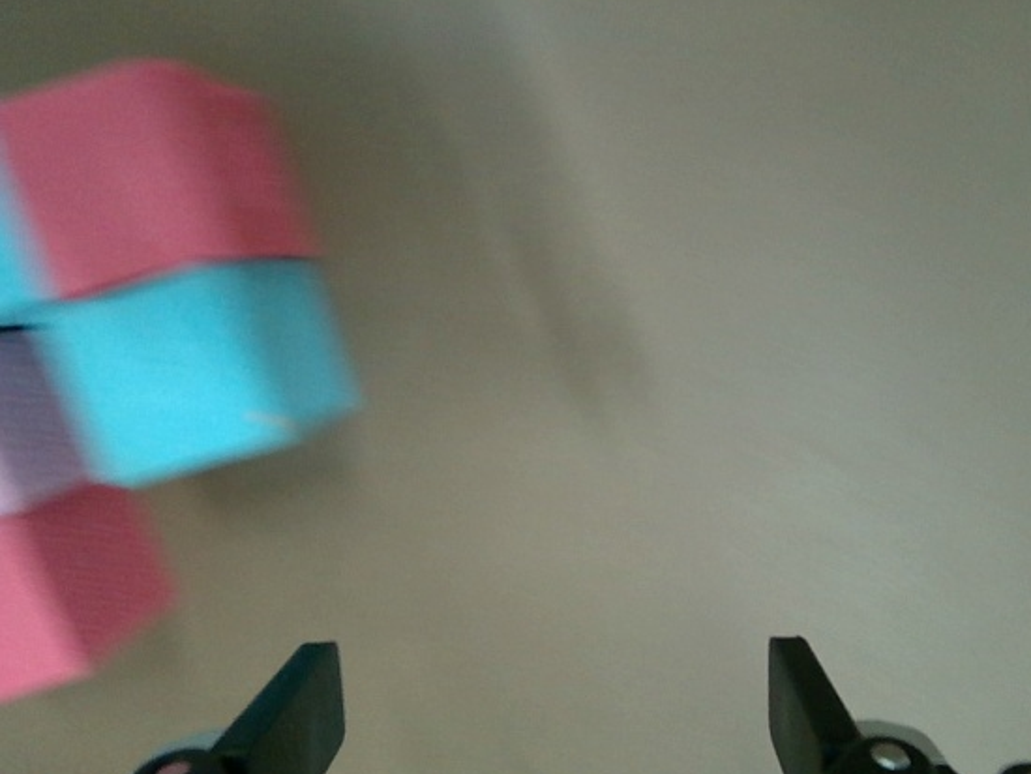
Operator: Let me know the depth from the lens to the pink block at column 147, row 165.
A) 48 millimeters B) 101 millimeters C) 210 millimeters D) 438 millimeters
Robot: C)
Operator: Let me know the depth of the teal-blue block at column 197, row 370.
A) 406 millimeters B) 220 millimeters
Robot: B)
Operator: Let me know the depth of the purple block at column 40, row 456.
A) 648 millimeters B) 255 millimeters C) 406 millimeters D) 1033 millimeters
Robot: B)
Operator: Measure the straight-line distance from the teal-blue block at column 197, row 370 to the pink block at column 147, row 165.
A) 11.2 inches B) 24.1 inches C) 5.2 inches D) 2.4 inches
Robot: D)
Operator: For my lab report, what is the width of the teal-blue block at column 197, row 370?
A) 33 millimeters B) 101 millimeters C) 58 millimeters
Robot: C)
